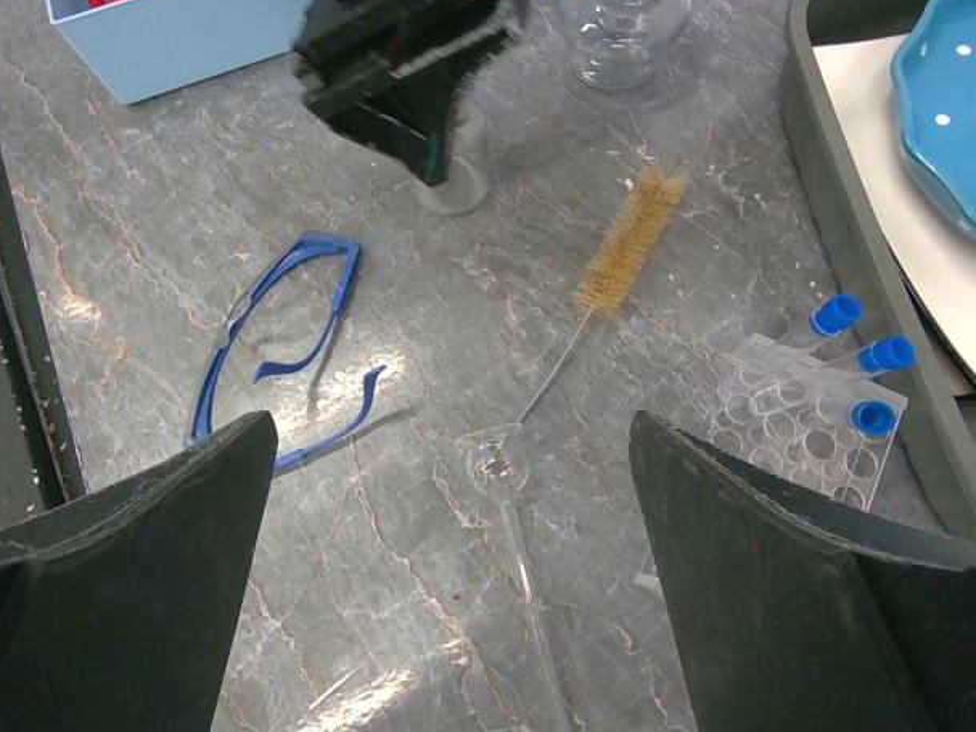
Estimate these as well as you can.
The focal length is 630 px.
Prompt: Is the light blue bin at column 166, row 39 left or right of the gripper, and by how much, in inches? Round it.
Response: Left by 7 inches.

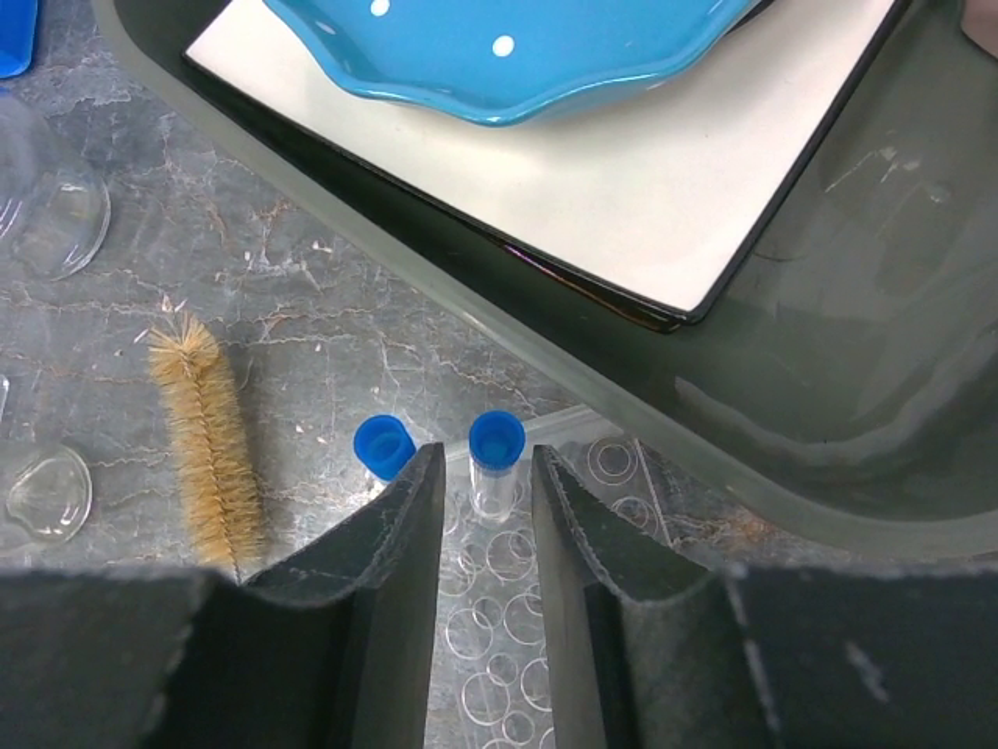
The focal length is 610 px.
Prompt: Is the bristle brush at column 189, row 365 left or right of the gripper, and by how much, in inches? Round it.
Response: Left by 4 inches.

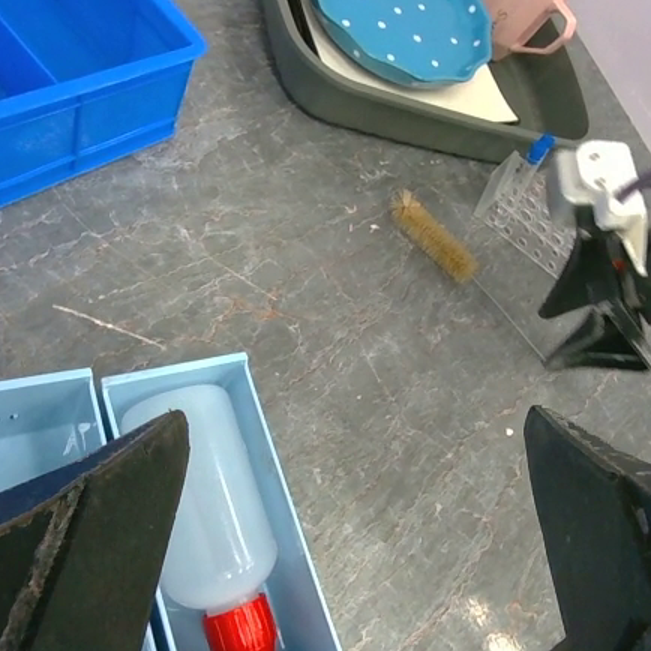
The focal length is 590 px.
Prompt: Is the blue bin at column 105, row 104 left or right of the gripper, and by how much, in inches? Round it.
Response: Left by 6 inches.

